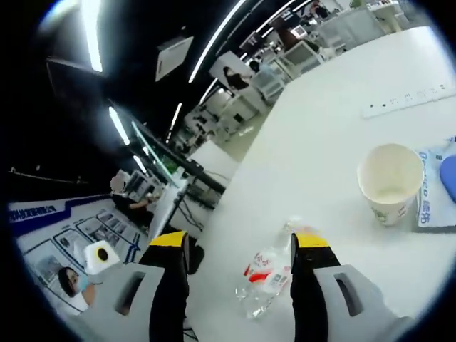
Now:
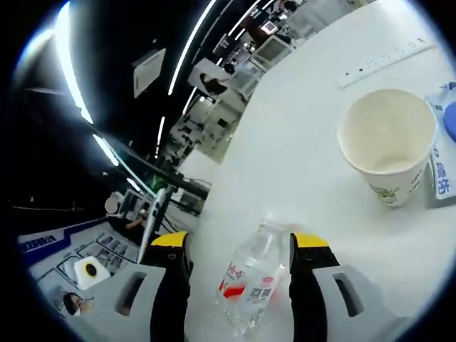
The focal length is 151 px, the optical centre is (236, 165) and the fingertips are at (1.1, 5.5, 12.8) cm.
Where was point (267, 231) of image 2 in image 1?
[289, 230]
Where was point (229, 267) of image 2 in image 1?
[256, 256]
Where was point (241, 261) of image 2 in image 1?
[268, 251]
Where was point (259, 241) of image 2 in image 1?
[279, 237]
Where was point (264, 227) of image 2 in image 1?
[288, 227]
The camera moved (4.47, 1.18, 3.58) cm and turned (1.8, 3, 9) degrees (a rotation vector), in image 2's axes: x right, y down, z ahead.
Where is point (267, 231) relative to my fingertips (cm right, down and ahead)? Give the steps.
Match in image 1: (289, 230)
Lens distortion: too large to triangulate
Depth by eye ≈ 14.7 cm
Right of the camera ≈ 3.3 cm
Down from the camera ≈ 7.0 cm
From the fingertips = (right, down, depth) − fingertips = (3.3, 7.0, 14.7) − (1.1, 5.5, 12.8) = (2.2, 1.5, 1.9) cm
Is that point where the fingertips would close? no
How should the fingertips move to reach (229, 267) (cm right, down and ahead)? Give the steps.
Match in image 1: (256, 256)
Lens distortion: too large to triangulate
Depth by eye ≈ 13.8 cm
Right of the camera ≈ -0.8 cm
Down from the camera ≈ 11.2 cm
From the fingertips = (right, down, depth) − fingertips = (-0.8, 11.2, 13.8) − (1.1, 5.5, 12.8) = (-1.9, 5.7, 1.0) cm
Is that point where the fingertips would close? no
